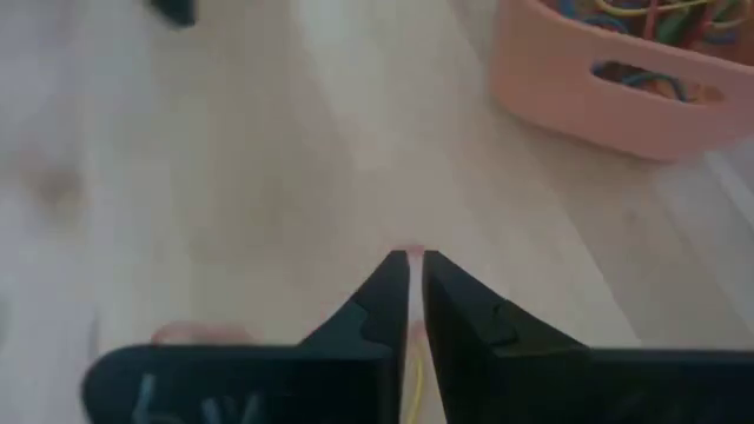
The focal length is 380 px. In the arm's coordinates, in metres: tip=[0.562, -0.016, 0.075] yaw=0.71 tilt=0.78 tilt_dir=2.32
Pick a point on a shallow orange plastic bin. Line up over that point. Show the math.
Shallow orange plastic bin: pixel (550, 47)
Going straight down, the gripper lands at: (404, 316)
Error right in the picture ≈ 0.061 m
Error up in the picture ≈ 0.095 m
Picture right, in the arm's axes = (cos(yaw), sin(yaw)) = (cos(0.71), sin(0.71)) = (0.758, 0.652)
Picture up, in the arm's axes = (-sin(yaw), cos(yaw)) = (-0.652, 0.758)
Move = error right * picture right + error up * picture up = 0.061 * (0.758, 0.652) + 0.095 * (-0.652, 0.758) = (-0.016, 0.112) m
Goal = tip + move = (0.562, -0.016) + (-0.016, 0.112) = (0.546, 0.096) m
Distance to move = sqrt((-0.016)^2 + 0.112^2) = 0.113 m
Already lined up (within 0.02 m)? 0.113 >= 0.02, so no
